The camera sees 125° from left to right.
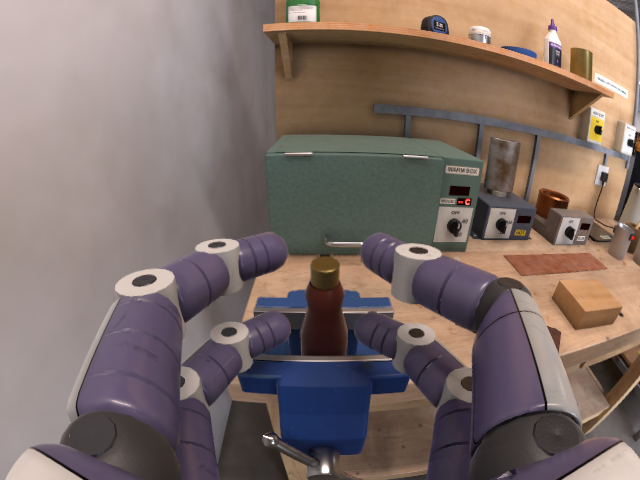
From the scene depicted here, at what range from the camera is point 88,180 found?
1.301 feet

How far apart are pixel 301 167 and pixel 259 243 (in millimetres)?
389

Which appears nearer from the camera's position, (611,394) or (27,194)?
(27,194)

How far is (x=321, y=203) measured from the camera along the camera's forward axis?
0.57m

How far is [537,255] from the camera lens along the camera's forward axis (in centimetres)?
61.4

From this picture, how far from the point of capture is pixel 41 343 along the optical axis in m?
0.27

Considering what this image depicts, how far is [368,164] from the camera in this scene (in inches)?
20.93

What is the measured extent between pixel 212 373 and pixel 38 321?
0.37 meters

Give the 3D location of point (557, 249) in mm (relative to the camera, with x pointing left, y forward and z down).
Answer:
(-673, 645, 27)

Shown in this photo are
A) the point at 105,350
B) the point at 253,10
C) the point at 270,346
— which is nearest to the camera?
the point at 105,350

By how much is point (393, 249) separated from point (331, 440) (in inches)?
7.00

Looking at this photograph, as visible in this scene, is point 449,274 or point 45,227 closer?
point 449,274

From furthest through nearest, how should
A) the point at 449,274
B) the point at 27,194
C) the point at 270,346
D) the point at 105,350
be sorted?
1. the point at 27,194
2. the point at 270,346
3. the point at 449,274
4. the point at 105,350

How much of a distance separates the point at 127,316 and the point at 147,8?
0.76 m

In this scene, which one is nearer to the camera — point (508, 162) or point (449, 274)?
point (449, 274)

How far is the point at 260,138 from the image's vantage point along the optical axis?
1861mm

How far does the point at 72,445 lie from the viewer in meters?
0.03

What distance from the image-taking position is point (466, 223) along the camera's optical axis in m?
0.60

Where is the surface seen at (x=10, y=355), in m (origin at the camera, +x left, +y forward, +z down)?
(0.407, 0.209, 0.152)

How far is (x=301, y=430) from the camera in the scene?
21.2 centimetres

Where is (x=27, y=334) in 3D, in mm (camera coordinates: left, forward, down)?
(406, 248, 131)

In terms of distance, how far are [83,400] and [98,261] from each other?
20.52 inches

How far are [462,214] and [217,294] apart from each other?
1.929 feet
